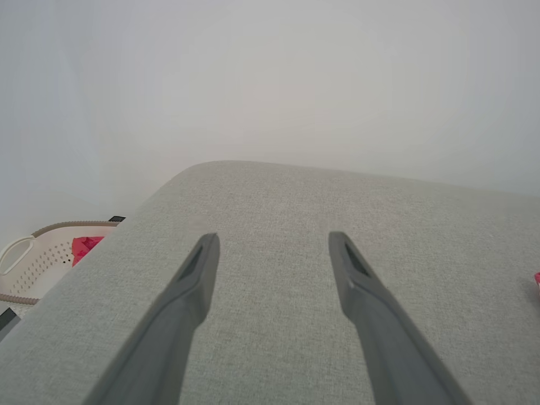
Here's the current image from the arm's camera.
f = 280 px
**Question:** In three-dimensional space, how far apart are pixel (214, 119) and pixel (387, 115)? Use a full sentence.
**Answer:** Measured point to point, pixel (214, 119) and pixel (387, 115) are 41.0 cm apart.

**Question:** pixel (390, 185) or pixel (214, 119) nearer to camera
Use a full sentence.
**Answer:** Of pixel (390, 185) and pixel (214, 119), the shallower in depth is pixel (390, 185).

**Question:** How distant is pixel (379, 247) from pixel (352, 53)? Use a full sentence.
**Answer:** Between pixel (352, 53) and pixel (379, 247), the distance is 45.0 cm.

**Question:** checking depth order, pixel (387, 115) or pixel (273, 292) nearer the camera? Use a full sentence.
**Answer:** Of pixel (387, 115) and pixel (273, 292), the one in front from the camera's view is pixel (273, 292).

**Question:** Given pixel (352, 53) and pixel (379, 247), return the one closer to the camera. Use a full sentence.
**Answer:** In the depth comparison of pixel (352, 53) and pixel (379, 247), the closer one is pixel (379, 247).

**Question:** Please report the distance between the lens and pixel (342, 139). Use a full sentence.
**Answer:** Measured from the camera, pixel (342, 139) is 65.8 cm away.

